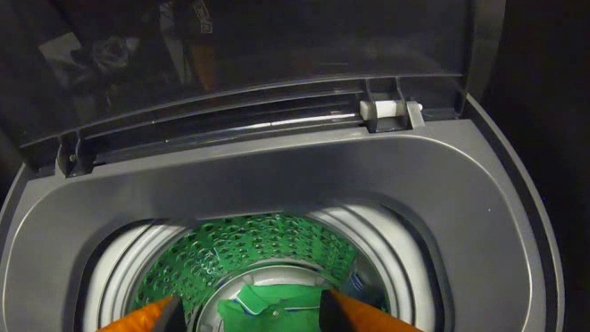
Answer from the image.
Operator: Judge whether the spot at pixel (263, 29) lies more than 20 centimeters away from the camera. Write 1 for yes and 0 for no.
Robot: 0
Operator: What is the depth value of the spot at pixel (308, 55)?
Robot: 17 centimeters.
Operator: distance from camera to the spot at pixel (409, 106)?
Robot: 17 centimeters.
